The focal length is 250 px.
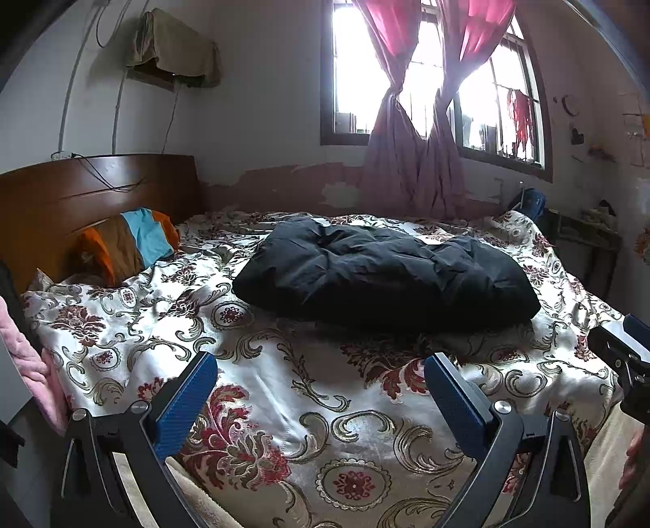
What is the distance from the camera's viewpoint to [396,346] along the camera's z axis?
0.360 m

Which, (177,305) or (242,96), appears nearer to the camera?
(177,305)

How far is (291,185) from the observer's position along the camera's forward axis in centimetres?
150.4

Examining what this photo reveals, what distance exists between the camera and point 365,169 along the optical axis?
54.81 inches

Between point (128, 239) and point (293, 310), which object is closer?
point (293, 310)

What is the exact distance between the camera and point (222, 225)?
4.256ft

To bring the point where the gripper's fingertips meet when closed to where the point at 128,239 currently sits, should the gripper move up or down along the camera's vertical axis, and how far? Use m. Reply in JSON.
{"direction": "up", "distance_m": 0.195}

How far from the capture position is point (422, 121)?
127.1 centimetres

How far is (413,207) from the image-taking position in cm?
140.0

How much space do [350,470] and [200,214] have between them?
1703mm

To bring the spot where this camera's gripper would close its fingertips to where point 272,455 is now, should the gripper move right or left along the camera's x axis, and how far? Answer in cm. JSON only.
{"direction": "left", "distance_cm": 5.1}

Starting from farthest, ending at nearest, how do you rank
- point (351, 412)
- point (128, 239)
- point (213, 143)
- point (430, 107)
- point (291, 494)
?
point (213, 143) → point (430, 107) → point (128, 239) → point (351, 412) → point (291, 494)

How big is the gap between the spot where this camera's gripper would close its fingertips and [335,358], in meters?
0.227

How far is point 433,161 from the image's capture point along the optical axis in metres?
1.284

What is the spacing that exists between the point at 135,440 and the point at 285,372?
27.5cm

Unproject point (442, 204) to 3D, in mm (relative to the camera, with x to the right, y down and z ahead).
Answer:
(746, -478, 1363)

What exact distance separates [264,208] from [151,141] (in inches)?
34.16

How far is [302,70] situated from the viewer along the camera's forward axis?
3.901 ft

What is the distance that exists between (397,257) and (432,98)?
5.046 ft

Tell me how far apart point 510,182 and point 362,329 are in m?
1.715

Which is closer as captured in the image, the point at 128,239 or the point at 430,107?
the point at 128,239

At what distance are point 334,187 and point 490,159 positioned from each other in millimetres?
1107

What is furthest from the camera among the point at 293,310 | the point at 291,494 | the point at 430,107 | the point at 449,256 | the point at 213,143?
the point at 213,143

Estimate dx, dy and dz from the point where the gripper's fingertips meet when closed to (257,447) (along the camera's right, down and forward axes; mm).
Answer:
(-67, 140, 88)

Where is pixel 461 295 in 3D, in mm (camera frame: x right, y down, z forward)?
(215, 20, 342)

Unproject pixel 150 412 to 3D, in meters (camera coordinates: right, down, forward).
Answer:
(-0.058, 0.044, 0.062)

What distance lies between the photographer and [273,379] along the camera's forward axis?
294 millimetres
